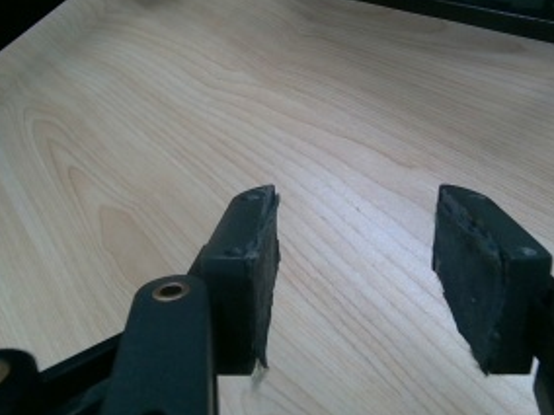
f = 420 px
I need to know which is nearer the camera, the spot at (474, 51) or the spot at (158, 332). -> the spot at (158, 332)
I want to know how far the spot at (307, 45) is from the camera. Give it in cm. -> approx. 28.7cm
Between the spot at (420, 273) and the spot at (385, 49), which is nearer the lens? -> the spot at (420, 273)
